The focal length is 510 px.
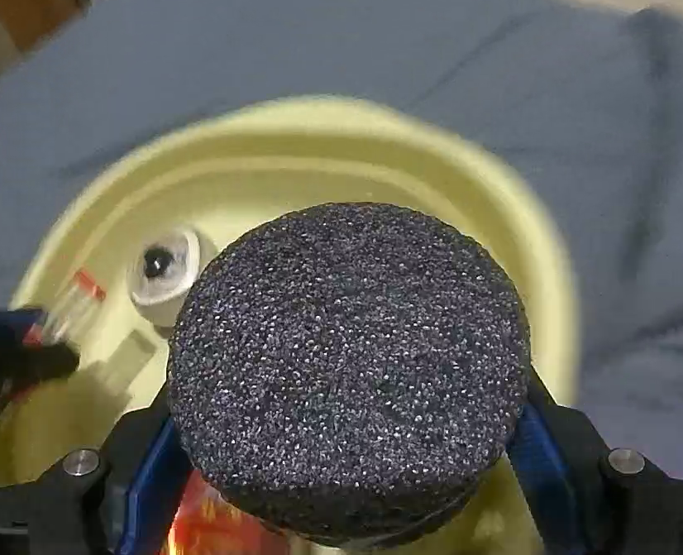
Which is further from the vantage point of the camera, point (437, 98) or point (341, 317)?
point (437, 98)

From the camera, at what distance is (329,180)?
0.228m

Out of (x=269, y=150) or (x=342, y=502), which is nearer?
(x=342, y=502)

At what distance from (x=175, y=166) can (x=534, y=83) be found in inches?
9.96

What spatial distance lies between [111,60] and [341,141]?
16.96 inches

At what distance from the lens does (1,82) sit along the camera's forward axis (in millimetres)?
545

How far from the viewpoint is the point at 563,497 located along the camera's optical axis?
0.073 m

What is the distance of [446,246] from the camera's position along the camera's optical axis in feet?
0.293

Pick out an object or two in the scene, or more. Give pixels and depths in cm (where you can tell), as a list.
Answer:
- tape roll (164,271)
- basin (544,242): 16.8 cm

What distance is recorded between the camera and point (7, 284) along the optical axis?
380 mm

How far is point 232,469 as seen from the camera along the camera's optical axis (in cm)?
7.5

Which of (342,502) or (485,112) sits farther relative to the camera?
(485,112)

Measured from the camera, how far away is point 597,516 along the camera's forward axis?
0.220 feet

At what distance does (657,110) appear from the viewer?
25.0 cm

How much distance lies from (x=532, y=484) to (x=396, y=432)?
0.105 feet

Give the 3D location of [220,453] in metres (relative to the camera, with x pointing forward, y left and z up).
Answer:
(0.076, 0.019, -0.028)

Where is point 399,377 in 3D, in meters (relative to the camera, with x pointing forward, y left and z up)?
(0.078, -0.009, -0.016)

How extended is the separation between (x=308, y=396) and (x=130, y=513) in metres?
0.035
